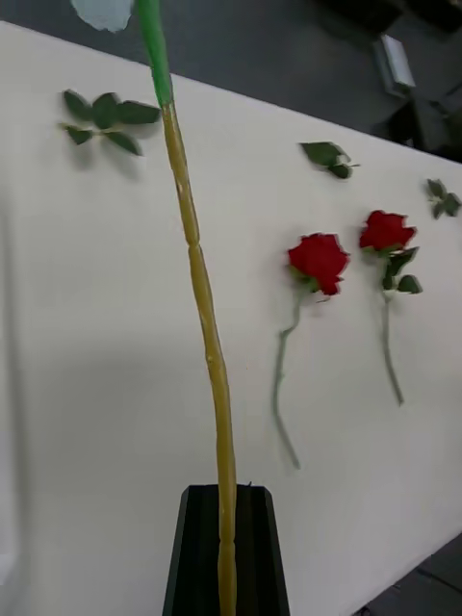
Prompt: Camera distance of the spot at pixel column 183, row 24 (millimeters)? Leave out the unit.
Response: 1670

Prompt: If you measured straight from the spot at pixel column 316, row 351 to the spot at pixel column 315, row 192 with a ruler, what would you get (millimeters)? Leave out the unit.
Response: 269

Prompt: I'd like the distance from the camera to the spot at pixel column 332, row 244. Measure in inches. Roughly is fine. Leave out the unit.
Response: 20

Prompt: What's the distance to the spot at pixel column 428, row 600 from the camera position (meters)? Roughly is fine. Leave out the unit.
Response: 1.53

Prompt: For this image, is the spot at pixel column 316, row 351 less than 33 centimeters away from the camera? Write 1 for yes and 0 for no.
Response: 0

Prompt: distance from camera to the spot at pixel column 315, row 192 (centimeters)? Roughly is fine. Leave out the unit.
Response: 62

